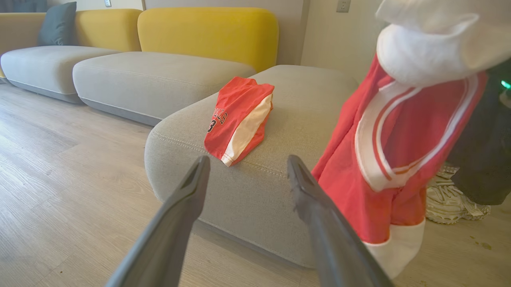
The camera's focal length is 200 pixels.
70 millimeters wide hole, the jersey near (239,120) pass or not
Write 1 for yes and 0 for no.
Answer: 0
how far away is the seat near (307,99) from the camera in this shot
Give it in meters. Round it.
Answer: 0.63 meters.
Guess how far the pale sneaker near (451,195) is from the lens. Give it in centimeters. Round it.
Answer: 67 centimeters.
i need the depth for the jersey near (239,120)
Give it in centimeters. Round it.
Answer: 42 centimeters.
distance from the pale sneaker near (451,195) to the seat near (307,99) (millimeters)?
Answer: 644 millimeters.
